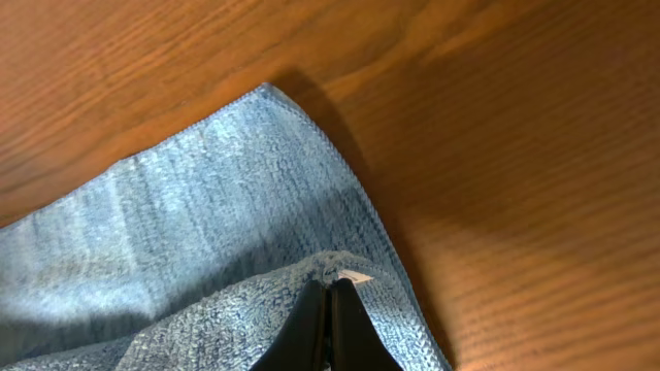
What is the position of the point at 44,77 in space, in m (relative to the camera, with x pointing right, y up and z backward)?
(-0.188, 0.071, -0.221)

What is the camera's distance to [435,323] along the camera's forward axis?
14.6 cm

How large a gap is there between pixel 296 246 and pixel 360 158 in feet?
0.177

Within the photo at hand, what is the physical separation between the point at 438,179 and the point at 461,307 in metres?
0.056

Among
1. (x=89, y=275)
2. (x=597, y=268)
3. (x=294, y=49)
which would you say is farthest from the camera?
(x=89, y=275)

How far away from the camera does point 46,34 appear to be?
8.78 inches

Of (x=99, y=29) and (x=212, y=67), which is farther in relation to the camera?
(x=99, y=29)

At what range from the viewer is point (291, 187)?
0.553ft

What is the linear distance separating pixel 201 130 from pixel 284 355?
0.150 metres

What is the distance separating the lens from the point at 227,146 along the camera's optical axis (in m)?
0.180

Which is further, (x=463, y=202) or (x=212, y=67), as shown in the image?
(x=212, y=67)

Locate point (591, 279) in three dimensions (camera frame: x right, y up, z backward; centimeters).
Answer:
(10.5, -3.8, -13.2)

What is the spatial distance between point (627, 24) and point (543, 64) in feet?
0.108

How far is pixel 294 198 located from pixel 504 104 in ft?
0.345

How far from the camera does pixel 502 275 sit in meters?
0.141

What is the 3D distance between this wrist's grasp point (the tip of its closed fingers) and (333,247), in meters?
0.066

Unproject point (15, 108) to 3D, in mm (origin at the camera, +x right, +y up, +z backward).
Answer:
(-212, 51, -226)

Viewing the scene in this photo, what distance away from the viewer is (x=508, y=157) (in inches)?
5.62

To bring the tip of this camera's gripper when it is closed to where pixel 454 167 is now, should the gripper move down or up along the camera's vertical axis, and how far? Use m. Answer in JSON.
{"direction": "up", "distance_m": 0.042}

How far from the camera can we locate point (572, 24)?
139 mm

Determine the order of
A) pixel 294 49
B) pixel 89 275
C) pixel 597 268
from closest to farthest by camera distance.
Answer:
1. pixel 597 268
2. pixel 294 49
3. pixel 89 275

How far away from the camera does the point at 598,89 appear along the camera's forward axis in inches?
5.34

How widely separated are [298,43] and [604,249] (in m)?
0.165

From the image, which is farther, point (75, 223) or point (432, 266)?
point (75, 223)

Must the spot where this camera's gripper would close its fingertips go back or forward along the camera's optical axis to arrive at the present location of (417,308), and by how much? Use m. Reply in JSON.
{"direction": "forward", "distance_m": 0.050}

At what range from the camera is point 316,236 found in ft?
0.539

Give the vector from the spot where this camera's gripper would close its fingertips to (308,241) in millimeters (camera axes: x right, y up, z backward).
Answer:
(-9, 6, -70)
